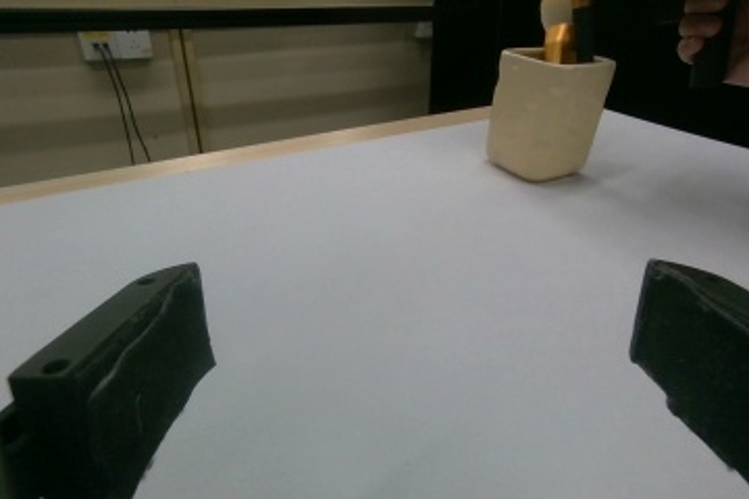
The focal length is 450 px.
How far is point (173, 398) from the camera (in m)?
0.082
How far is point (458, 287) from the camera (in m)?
0.290
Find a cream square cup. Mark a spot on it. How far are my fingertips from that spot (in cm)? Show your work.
Where the fingertips would meet: at (413, 280), depth ~ 11.4 cm
Cream square cup: at (550, 96), depth ~ 38.3 cm
Ahead = object depth - fingertip depth = 38.3 - 11.4 = 26.9 cm
Right of the fingertips ~ 14.0 cm
Down from the fingertips ~ -13.9 cm
Straight-line distance = sqrt(ahead**2 + right**2 + down**2) = sqrt(26.9**2 + 14.0**2 + (-13.9)**2) = 33.4 cm
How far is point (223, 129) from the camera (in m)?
1.513
